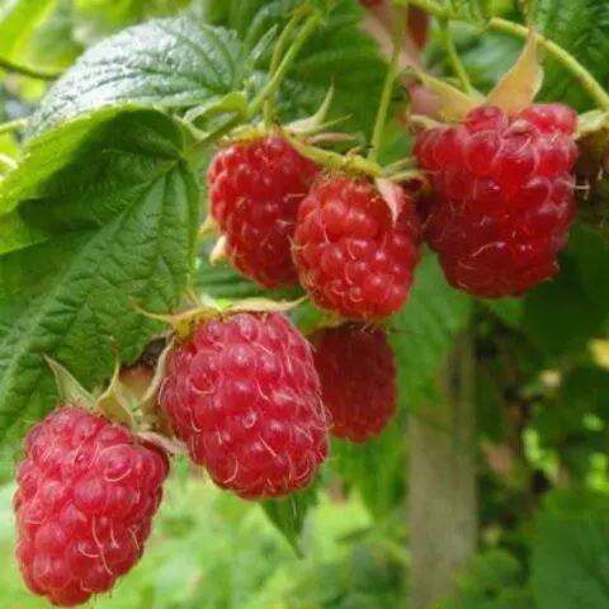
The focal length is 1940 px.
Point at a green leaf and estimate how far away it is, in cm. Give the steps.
Location: (147, 71)
Edges: (43, 99), (241, 48)
Size in pixels = sqrt((241 - 43)^2 + (99 - 48)^2) = 204 px
True size: about 2.7 cm
Depth = focal length * true size / size in pixels = 1940 * 2.7 / 204 = 25.7 cm
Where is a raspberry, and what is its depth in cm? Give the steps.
Location: (83, 505)
Edges: (65, 604), (100, 416)
Size in pixels = sqrt((100 - 65)^2 + (604 - 416)^2) = 191 px
True size: about 2.3 cm
Depth = focal length * true size / size in pixels = 1940 * 2.3 / 191 = 23.4 cm
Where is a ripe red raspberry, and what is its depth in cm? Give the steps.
Location: (500, 196)
Edges: (482, 297), (520, 112)
Size in pixels = sqrt((520 - 482)^2 + (297 - 112)^2) = 189 px
True size: about 2.4 cm
Depth = focal length * true size / size in pixels = 1940 * 2.4 / 189 = 24.6 cm
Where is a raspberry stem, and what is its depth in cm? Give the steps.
Location: (387, 93)
Edges: (372, 161), (401, 19)
Size in pixels = sqrt((401 - 372)^2 + (161 - 19)^2) = 145 px
True size: about 1.9 cm
Depth = focal length * true size / size in pixels = 1940 * 1.9 / 145 = 25.4 cm
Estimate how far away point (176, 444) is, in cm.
23.7
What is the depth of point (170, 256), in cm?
24.0
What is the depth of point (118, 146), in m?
0.241
